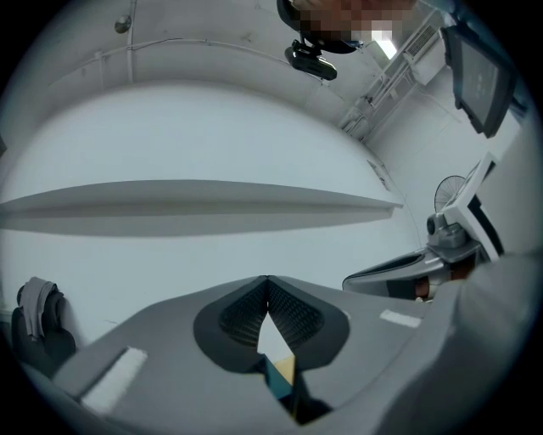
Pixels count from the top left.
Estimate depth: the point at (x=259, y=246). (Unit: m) 0.573 meters.
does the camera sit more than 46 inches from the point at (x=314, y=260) No.
